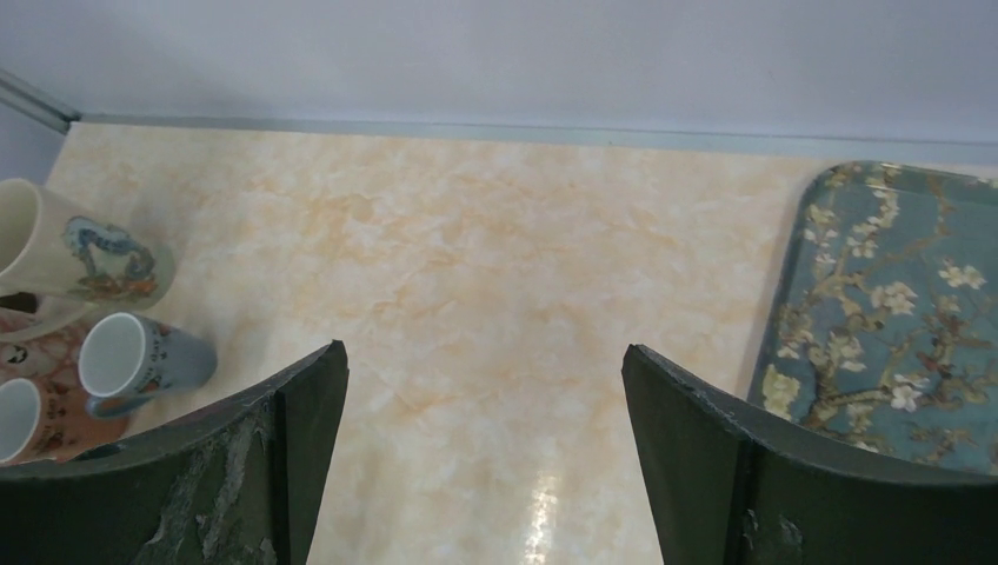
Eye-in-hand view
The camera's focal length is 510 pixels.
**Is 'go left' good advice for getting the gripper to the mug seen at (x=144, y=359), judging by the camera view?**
Yes.

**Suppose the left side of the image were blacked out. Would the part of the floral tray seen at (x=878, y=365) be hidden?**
No.

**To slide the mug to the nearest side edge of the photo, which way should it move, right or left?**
Left.

